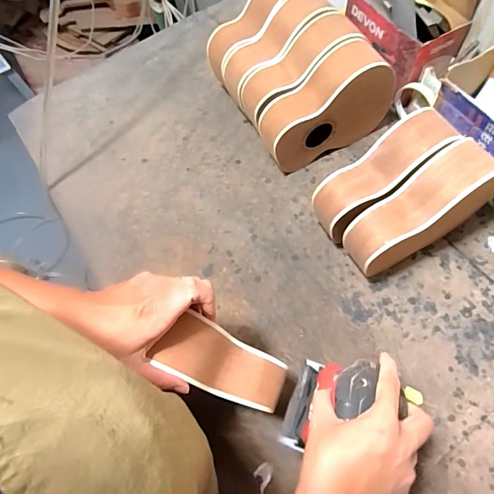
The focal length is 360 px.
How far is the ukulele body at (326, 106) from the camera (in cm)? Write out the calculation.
Opposite edges: (271, 156), (388, 63)
Real size: about 26.1 cm
Size in the image = sqrt((388 - 271)^2 + (156 - 63)^2) = 149 px
Distance from the camera = focal length * real size / size in the image = 360 * 26.1 / 149 = 63.1 cm
